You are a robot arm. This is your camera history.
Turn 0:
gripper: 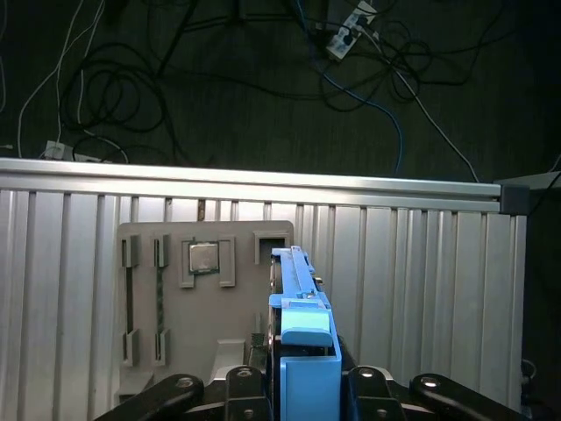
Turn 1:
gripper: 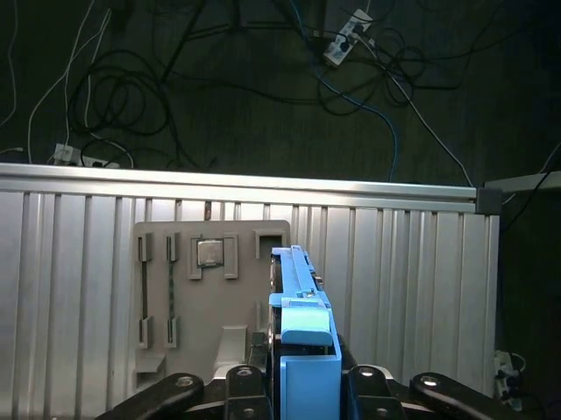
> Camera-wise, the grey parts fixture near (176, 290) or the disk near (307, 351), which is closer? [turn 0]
disk
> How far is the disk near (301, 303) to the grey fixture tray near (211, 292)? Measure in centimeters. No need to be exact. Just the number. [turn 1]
36
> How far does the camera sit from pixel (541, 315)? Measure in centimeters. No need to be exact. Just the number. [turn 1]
138
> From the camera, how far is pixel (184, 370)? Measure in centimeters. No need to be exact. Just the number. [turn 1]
46
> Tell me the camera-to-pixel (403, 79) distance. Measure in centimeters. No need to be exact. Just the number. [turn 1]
134
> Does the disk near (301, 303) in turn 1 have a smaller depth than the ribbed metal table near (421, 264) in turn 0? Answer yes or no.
Yes.
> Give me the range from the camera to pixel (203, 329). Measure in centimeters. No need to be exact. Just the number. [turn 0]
41
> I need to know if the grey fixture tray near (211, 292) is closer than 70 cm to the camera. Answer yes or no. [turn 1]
Yes.
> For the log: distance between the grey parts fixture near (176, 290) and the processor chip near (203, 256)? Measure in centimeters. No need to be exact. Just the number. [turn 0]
5
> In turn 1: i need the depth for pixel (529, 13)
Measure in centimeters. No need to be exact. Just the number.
137
